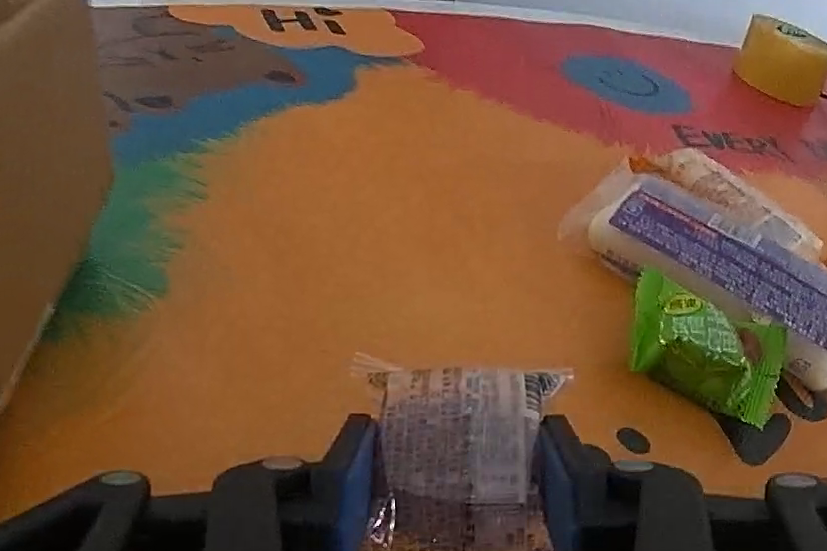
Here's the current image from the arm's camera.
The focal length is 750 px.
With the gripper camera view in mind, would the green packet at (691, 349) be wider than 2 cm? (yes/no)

yes

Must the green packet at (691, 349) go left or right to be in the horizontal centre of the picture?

left

